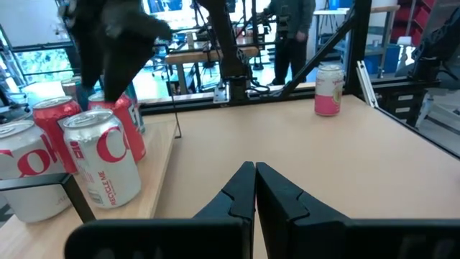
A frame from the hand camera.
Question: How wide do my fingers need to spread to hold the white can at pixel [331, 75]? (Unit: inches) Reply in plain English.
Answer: The true width of the white can at pixel [331, 75] is 2.5 in.

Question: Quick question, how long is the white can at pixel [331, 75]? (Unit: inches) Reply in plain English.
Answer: Measured end to end, the white can at pixel [331, 75] is approximately 5.0 in.

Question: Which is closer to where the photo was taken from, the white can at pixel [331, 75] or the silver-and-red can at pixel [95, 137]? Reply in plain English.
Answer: Between the white can at pixel [331, 75] and the silver-and-red can at pixel [95, 137], the one closer to the camera is the silver-and-red can.

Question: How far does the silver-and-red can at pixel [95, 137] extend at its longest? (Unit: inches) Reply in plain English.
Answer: The true length of the silver-and-red can at pixel [95, 137], not its pixel size, is 5.1 in.

